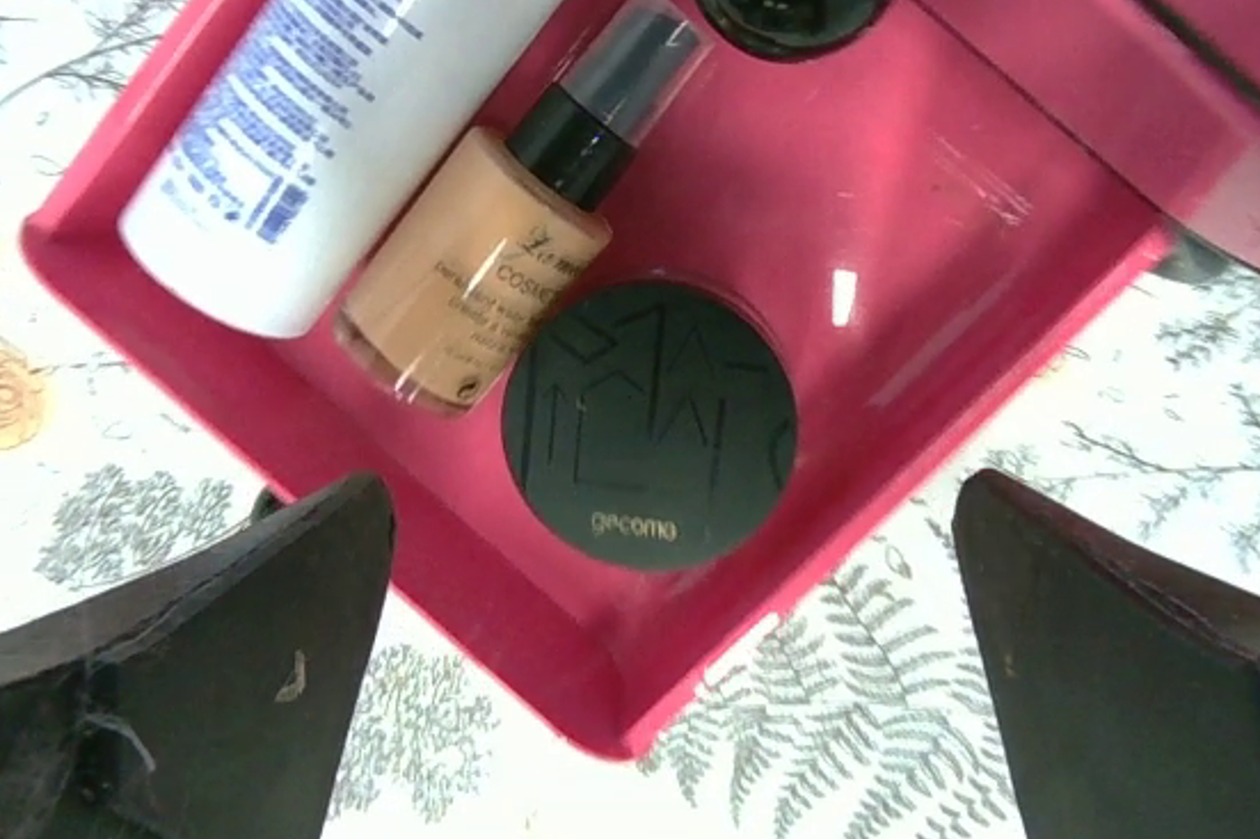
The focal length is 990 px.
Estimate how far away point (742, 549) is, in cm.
23.2
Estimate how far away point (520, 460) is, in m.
0.210
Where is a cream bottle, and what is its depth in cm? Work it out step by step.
Position in the image: (501, 234)
Edges: (380, 383), (677, 12)
Span in the image = sqrt((677 - 380)^2 + (383 - 12)^2) = 475 px
Actual span ≈ 9.5 cm
Depth = focal length * actual span / span in the image = 990 * 9.5 / 475 = 19.8 cm
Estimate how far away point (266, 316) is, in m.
0.196
